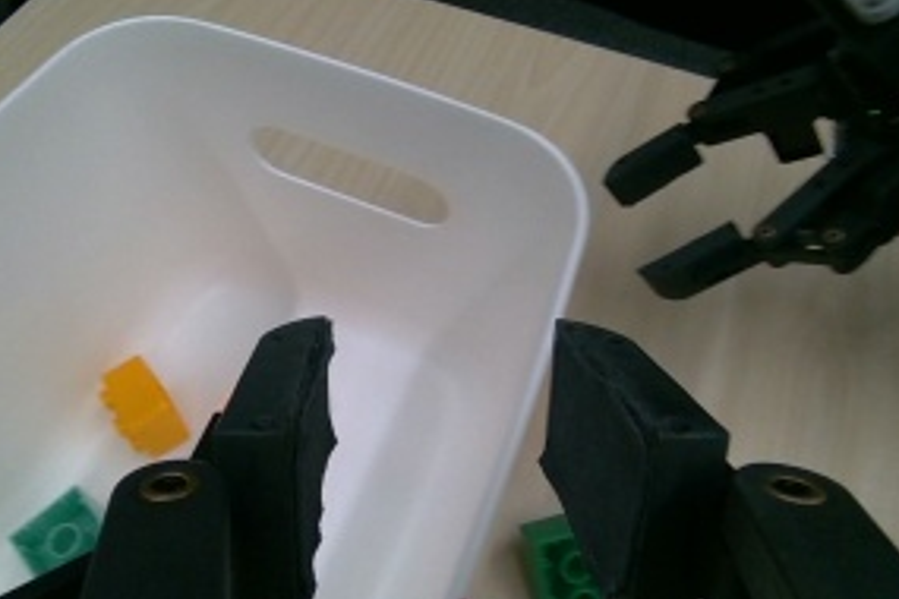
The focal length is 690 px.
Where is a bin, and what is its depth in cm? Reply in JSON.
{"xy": [566, 219], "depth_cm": 20.6}
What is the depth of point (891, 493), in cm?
31.0
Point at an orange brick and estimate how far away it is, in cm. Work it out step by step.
Position in the image: (143, 405)
Endpoints: (115, 369), (167, 448)
Apparent span = √((167 − 115)² + (448 − 369)²) = 95 px
Physical span ≈ 4.1 cm
Depth = focal length × physical span / apparent span = 690 × 4.1 / 95 = 29.8 cm
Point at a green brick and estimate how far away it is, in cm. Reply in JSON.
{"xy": [61, 528], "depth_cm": 26.8}
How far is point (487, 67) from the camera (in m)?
0.45
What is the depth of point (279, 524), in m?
0.08
